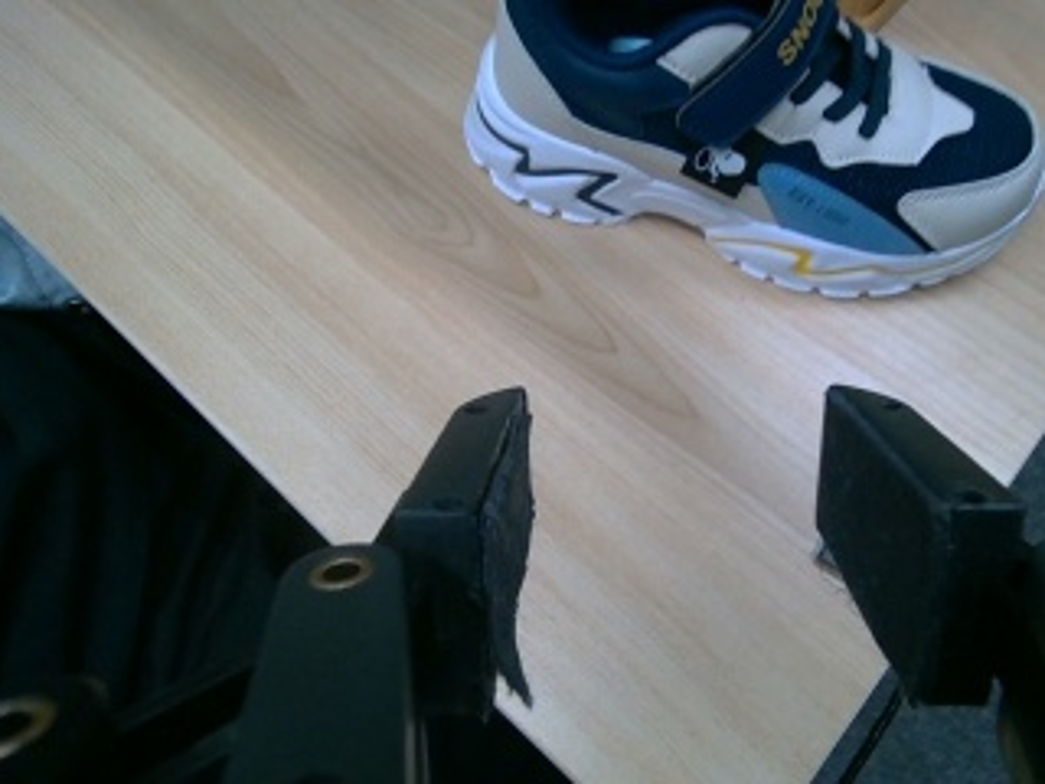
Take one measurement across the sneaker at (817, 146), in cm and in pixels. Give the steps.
Physical size ≈ 20.5 cm
Endpoints: (489, 46), (1029, 211)
Apparent size = sqrt((1029 - 489)^2 + (211 - 46)^2) = 565 px
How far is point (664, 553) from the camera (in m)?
0.24
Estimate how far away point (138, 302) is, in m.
0.28
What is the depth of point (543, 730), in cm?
22.0
